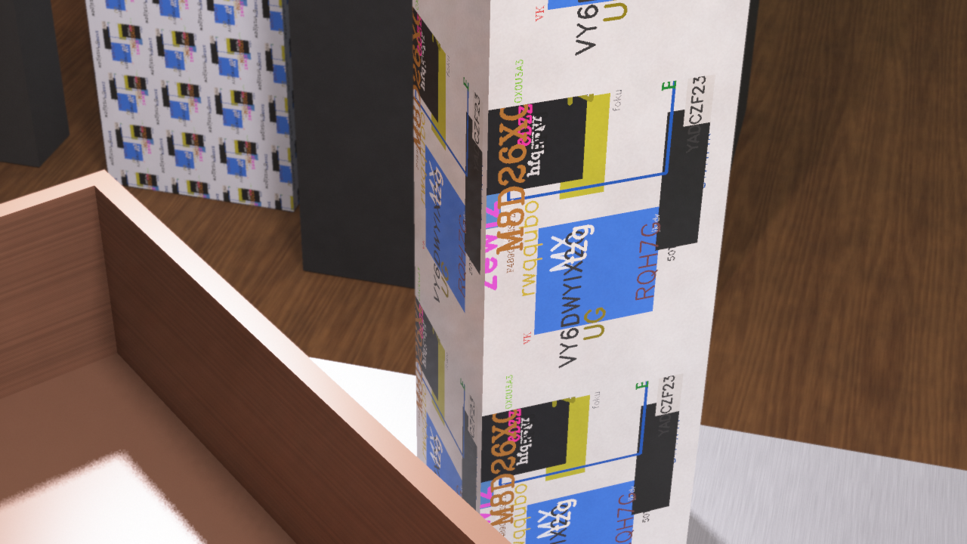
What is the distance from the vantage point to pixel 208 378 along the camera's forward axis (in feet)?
1.77

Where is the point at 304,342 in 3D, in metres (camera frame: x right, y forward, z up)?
(-0.233, 2.161, -0.092)

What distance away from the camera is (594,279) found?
0.45m

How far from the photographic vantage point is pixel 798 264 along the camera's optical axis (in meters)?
2.33

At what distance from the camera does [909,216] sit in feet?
8.00

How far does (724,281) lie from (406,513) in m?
1.88

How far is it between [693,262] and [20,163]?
219.3 centimetres

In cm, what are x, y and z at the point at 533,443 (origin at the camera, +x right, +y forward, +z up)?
(1.5, 48.0, -5.0)

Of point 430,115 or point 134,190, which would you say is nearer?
point 430,115

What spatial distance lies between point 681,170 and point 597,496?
113 mm

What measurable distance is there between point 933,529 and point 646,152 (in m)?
0.19

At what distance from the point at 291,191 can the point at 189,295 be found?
1.88 meters

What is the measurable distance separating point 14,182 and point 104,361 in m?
1.97

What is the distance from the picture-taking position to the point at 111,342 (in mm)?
602

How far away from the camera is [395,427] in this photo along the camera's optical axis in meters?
0.58

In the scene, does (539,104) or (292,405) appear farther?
(292,405)

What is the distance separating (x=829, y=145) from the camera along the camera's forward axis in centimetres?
260.8

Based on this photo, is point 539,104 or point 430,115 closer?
point 539,104

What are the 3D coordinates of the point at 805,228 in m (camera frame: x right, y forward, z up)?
(0.469, 2.408, 0.063)

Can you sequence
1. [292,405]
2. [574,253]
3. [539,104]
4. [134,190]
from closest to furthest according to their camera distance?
[539,104] → [574,253] → [292,405] → [134,190]

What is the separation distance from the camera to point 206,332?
0.53 metres

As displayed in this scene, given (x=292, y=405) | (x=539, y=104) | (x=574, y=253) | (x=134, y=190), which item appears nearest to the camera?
(x=539, y=104)

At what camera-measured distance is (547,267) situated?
446mm
